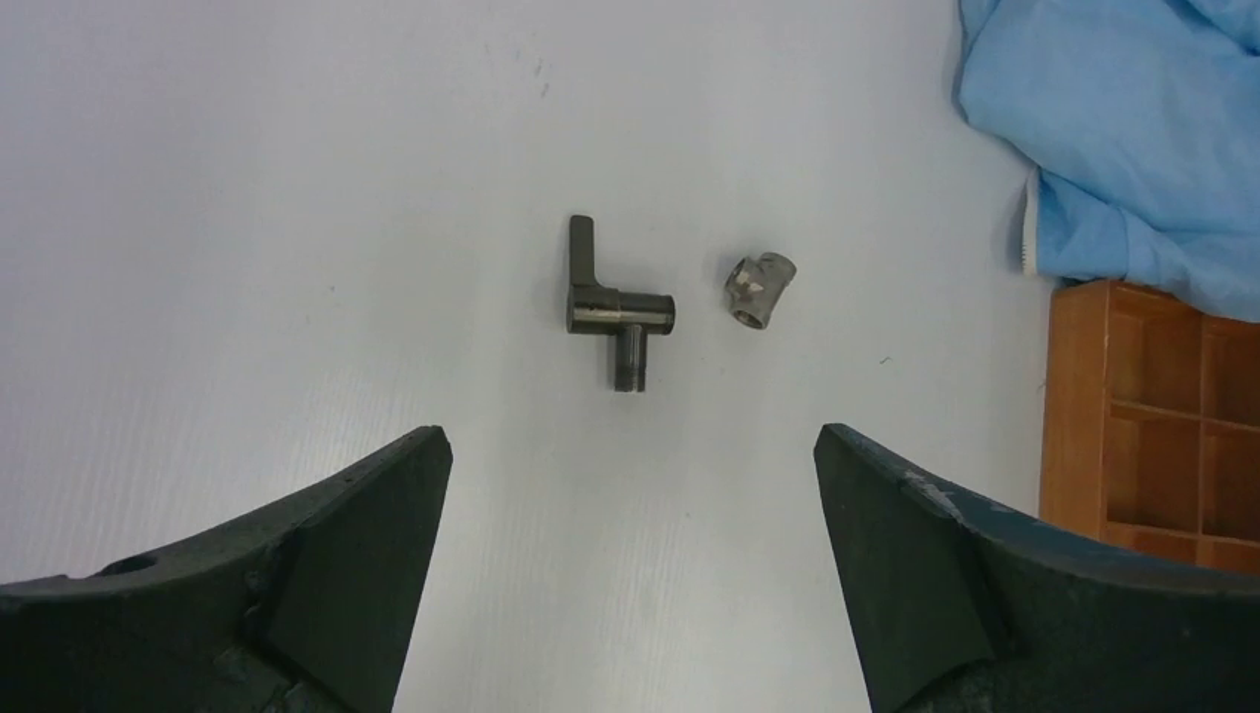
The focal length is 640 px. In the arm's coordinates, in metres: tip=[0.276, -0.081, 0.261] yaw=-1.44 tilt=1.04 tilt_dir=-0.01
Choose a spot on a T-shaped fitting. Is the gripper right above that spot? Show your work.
T-shaped fitting: pixel (627, 315)
Going straight down, the gripper lands at: (539, 447)
Gap right in the image ≈ 0.050 m
Gap up in the image ≈ 0.078 m
Image right, in the arm's axes = (cos(yaw), sin(yaw)) = (cos(-1.44), sin(-1.44)) = (0.130, -0.991)
Image up, in the arm's axes = (-sin(yaw), cos(yaw)) = (0.991, 0.130)
Move = gap right × image right + gap up × image up = 0.050 × (0.130, -0.991) + 0.078 × (0.991, 0.130) = (0.084, -0.039) m
New position = tip + move = (0.276, -0.081) + (0.084, -0.039) = (0.360, -0.120) m
Length of the move = √(0.084² + (-0.039)²) = 0.093 m
Lined up (within 0.02 m)? 0.093 ≥ 0.02, so no
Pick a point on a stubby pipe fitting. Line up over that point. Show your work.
Stubby pipe fitting: pixel (758, 281)
Going straight down, the gripper lands at: (539, 447)
Gap right in the image ≈ 0.136 m
Gap up in the image ≈ 0.104 m
Image right, in the arm's axes = (cos(yaw), sin(yaw)) = (cos(-1.44), sin(-1.44)) = (0.130, -0.991)
Image up, in the arm's axes = (-sin(yaw), cos(yaw)) = (0.991, 0.130)
Move = gap right × image right + gap up × image up = 0.136 × (0.130, -0.991) + 0.104 × (0.991, 0.130) = (0.121, -0.121) m
New position = tip + move = (0.276, -0.081) + (0.121, -0.121) = (0.397, -0.202) m
Length of the move = √(0.121² + (-0.121)²) = 0.171 m
Lined up already (within 0.02 m)? 0.171 ≥ 0.02, so no
